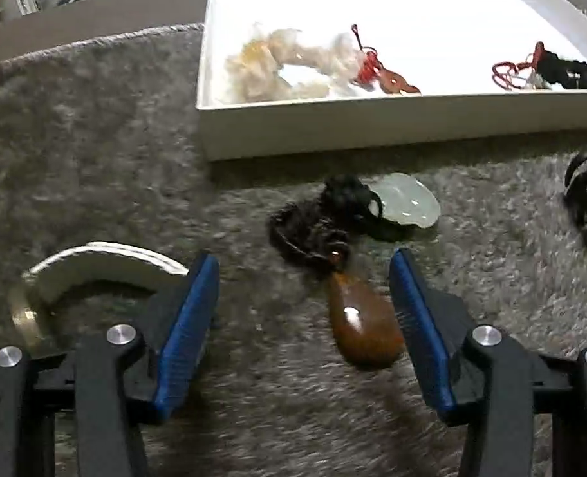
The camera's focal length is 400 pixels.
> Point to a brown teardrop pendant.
(x=364, y=327)
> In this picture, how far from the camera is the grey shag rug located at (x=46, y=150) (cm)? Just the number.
20.2
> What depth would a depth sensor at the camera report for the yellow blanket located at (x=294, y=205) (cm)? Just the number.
Not visible
